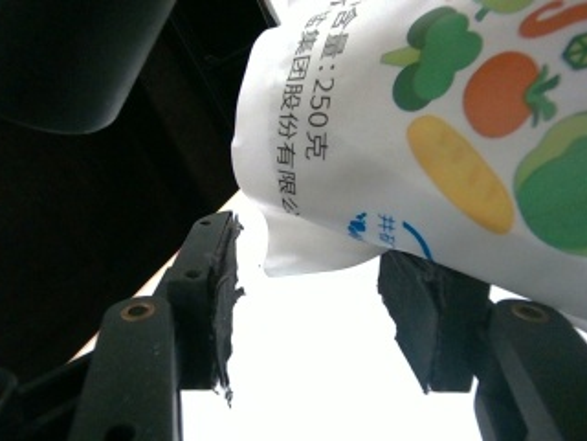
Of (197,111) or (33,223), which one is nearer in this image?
(33,223)

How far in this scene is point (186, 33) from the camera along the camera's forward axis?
135.6cm

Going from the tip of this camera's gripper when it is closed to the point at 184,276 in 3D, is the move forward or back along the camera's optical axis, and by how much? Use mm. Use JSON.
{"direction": "back", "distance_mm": 35}

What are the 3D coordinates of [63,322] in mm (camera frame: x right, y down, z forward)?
(-603, 267, 1012)

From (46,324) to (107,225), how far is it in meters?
0.306

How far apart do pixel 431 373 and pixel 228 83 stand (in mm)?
1484

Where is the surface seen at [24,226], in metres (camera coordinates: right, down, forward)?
(-0.687, 0.017, 0.982)

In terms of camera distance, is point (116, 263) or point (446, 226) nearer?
point (446, 226)

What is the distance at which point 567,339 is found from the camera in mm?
63

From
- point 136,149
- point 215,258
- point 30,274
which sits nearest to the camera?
point 215,258

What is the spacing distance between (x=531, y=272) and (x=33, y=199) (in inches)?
46.73

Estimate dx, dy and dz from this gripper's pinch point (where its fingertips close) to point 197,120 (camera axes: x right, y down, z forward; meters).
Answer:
(-0.349, -0.364, 1.299)

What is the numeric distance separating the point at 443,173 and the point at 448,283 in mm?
21

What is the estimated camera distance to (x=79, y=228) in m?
1.075

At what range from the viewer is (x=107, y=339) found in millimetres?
62

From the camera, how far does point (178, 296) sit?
0.076 meters

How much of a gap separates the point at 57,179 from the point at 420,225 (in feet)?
3.950

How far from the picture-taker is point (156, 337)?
62 mm

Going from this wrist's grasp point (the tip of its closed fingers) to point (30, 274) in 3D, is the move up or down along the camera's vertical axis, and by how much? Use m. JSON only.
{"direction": "down", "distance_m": 0.131}

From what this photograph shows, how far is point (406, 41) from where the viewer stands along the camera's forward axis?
67 millimetres

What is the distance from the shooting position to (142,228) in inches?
47.66

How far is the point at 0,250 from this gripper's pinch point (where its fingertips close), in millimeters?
1101

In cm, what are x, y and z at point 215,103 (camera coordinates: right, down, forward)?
(-28.3, -42.0, 142.7)

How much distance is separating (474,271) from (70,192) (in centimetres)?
120.4

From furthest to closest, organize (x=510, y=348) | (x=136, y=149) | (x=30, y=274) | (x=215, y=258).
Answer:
1. (x=136, y=149)
2. (x=30, y=274)
3. (x=215, y=258)
4. (x=510, y=348)

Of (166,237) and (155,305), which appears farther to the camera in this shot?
(166,237)

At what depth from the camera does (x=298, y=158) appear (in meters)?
0.084
